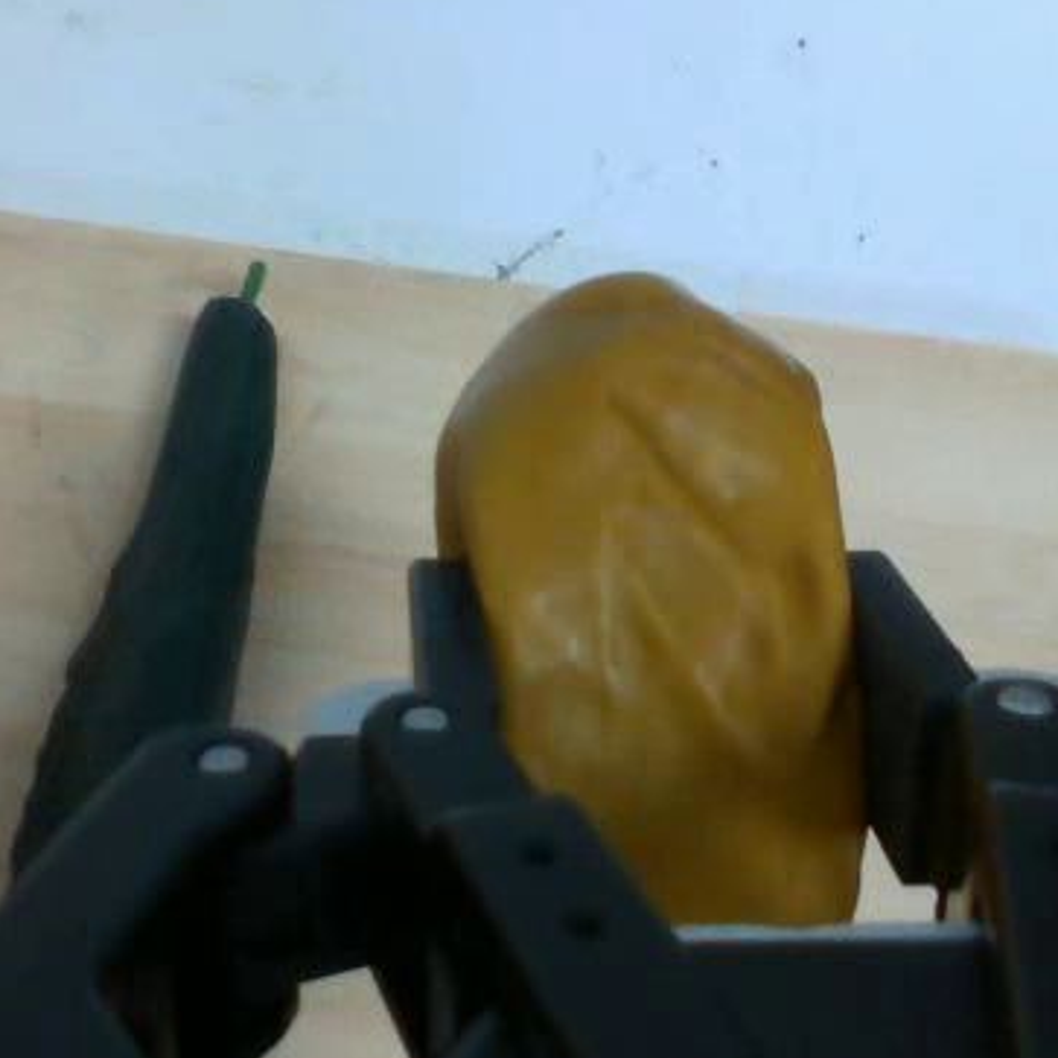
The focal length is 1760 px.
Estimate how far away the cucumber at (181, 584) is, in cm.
34.7
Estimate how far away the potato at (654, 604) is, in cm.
18.2
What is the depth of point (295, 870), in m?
0.14
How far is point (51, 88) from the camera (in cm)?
43.4
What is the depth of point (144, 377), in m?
0.39
